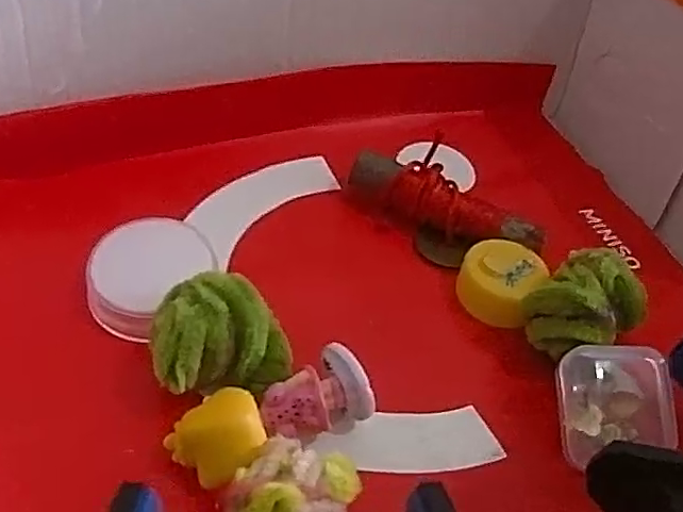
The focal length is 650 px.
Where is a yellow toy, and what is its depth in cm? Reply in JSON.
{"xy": [219, 436], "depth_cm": 14.5}
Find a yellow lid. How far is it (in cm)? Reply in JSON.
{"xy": [501, 282], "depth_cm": 19.3}
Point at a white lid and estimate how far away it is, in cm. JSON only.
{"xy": [145, 277], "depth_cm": 18.4}
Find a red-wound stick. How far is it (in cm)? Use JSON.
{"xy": [440, 208], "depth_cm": 21.5}
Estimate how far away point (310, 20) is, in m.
0.221
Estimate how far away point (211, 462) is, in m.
0.146
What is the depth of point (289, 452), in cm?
14.4
